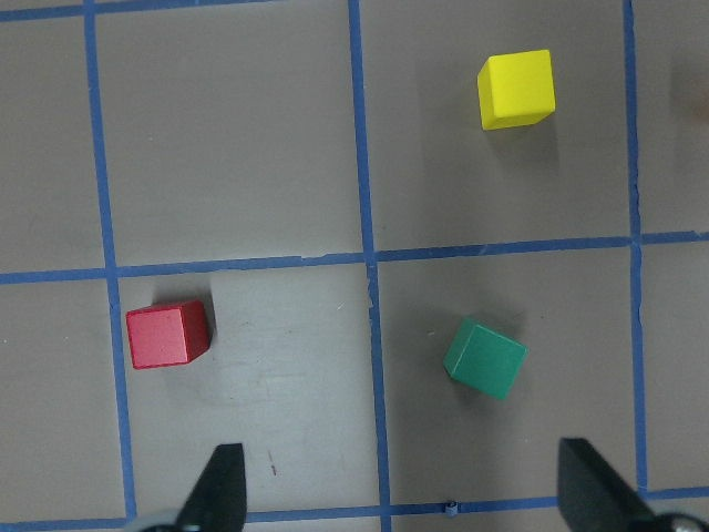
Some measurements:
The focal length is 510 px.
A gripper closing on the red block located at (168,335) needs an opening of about 6.8 cm.
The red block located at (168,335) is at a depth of 42.9 cm.
